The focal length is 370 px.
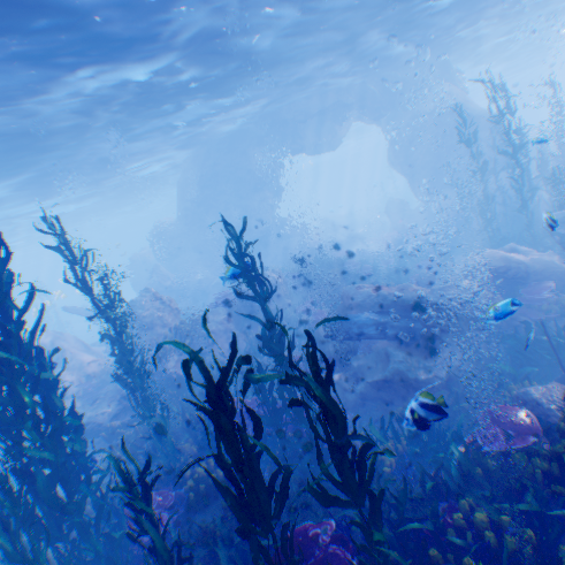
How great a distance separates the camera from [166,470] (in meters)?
9.53

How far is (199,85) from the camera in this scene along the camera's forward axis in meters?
17.3

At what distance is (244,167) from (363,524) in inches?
1117

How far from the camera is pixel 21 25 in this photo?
9533 millimetres

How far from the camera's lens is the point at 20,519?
5.31 m

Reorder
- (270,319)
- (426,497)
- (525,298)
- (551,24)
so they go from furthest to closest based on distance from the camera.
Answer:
1. (551,24)
2. (525,298)
3. (270,319)
4. (426,497)

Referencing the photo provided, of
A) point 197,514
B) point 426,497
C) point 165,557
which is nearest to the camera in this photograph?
point 165,557

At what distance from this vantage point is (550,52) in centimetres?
4138

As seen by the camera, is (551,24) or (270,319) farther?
(551,24)

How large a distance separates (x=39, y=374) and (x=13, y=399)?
49 cm

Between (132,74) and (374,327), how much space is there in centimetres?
1310

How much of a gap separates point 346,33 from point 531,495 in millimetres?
18923

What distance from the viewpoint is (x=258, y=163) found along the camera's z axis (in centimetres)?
2857

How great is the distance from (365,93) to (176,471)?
26542mm

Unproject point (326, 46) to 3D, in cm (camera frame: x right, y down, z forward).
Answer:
(215, -1167, 1770)

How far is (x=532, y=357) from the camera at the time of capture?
33.6 ft

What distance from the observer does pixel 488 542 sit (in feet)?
15.7

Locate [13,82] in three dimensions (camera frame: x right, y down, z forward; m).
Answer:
(-8.85, -6.61, 11.95)

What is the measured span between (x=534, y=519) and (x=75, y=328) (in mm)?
52958

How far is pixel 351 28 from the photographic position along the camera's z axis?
16.6 meters

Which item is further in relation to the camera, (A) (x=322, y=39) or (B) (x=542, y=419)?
(A) (x=322, y=39)

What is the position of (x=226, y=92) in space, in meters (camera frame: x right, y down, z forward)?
(-3.02, -10.20, 19.36)

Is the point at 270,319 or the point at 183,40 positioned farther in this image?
the point at 183,40
